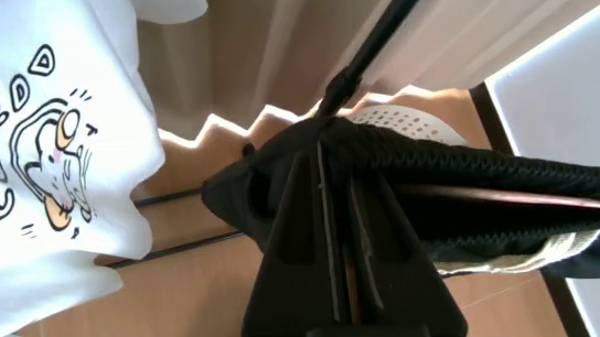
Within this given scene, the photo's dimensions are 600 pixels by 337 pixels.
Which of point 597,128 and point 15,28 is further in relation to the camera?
point 597,128

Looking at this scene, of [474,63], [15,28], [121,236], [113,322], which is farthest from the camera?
[474,63]

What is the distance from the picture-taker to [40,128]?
376mm

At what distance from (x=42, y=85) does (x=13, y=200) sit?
0.12m

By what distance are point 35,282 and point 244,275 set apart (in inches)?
29.18

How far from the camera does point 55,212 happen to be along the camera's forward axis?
0.38 meters

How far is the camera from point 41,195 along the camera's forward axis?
362 millimetres

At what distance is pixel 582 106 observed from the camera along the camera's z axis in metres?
1.11

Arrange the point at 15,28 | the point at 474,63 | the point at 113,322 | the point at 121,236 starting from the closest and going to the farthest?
the point at 15,28, the point at 121,236, the point at 113,322, the point at 474,63

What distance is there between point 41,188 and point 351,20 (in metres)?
0.66

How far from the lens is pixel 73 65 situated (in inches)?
15.16

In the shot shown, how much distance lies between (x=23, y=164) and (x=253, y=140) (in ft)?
2.94

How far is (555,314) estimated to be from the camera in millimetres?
1296

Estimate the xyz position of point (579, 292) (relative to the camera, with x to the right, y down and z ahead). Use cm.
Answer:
(101.4, 45.1, 125.5)

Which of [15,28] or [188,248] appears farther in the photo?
[188,248]

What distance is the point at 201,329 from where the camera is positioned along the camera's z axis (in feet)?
3.37

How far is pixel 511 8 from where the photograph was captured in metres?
0.94

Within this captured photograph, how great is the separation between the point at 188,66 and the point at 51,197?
0.46 metres

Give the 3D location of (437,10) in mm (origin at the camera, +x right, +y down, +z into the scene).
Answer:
(337, -389, 860)

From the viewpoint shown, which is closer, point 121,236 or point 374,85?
point 121,236

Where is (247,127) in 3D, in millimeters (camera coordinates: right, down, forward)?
(-176, -142, 1206)

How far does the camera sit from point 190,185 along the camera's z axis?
45.66 inches

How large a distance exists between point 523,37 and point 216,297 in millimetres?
1272
